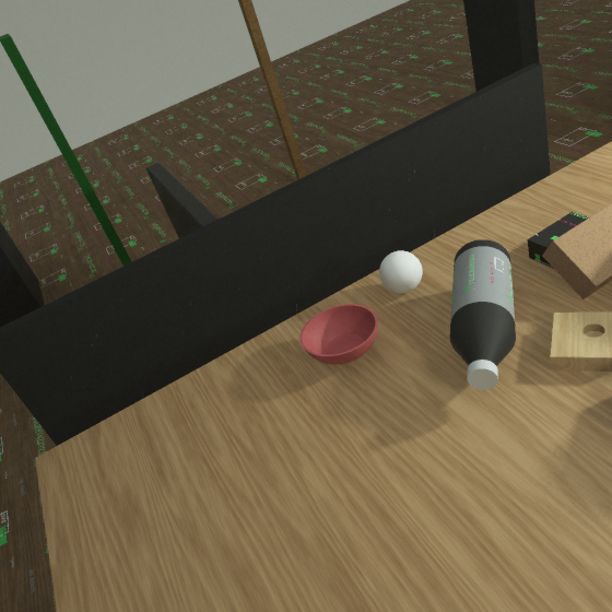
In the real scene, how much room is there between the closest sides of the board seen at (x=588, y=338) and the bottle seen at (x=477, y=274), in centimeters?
3.6
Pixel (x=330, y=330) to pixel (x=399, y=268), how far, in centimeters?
12.0
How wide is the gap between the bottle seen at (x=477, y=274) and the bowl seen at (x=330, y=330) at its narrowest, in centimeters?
8.7
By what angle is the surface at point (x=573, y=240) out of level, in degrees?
34
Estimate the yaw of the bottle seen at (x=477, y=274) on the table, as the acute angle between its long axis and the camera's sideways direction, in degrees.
77
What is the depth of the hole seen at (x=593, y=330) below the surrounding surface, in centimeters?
1.0
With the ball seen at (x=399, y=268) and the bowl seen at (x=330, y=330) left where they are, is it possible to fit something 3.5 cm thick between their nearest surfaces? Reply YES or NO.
YES.
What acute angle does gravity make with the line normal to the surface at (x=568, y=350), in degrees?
0
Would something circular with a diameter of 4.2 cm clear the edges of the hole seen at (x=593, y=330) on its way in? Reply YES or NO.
NO.
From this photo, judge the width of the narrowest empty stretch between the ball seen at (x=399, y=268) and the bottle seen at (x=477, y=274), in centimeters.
4.4
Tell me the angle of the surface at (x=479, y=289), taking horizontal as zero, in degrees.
2
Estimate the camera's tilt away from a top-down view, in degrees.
56
